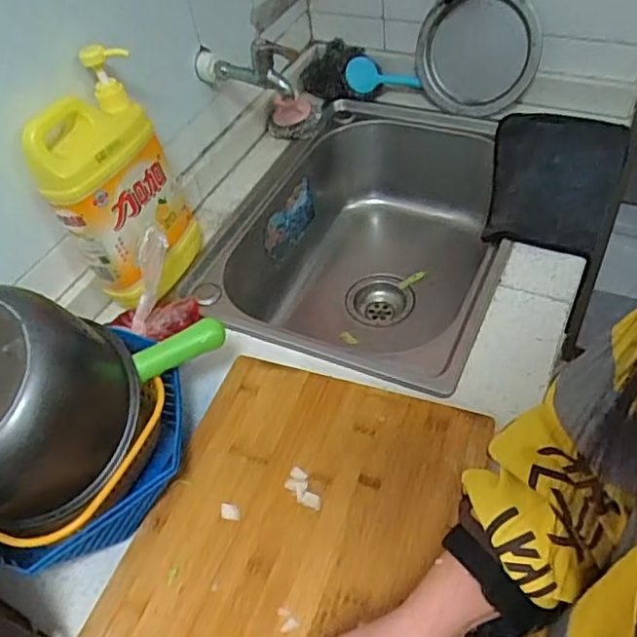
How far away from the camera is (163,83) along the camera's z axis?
786 mm

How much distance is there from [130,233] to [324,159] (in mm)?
446

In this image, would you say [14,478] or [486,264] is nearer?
[14,478]

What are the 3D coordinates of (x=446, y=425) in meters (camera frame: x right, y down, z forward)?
(0.124, 0.103, 0.586)

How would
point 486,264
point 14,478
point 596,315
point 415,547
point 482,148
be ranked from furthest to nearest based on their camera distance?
point 596,315, point 482,148, point 486,264, point 415,547, point 14,478

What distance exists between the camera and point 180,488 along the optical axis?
0.567 metres

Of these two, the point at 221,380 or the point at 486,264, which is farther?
the point at 486,264

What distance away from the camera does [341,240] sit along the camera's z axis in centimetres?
107.6

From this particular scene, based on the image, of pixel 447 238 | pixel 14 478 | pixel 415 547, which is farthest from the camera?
pixel 447 238

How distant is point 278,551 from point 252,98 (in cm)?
64.1

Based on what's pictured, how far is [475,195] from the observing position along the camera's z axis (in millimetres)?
1041

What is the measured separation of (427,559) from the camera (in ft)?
1.678

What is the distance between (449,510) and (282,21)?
79.5 cm

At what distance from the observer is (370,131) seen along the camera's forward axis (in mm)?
980

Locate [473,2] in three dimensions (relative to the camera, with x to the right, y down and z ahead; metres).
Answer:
(0.214, -0.436, 0.837)

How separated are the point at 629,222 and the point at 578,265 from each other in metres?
1.281

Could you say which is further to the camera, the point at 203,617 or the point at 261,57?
the point at 261,57

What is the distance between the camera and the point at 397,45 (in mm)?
957

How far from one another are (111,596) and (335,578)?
0.191 m

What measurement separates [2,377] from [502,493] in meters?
0.355

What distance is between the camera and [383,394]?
0.619 metres

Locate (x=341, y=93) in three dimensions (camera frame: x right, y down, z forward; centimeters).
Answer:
(3.7, -35.9, 97.0)

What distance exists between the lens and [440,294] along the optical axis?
37.31 inches
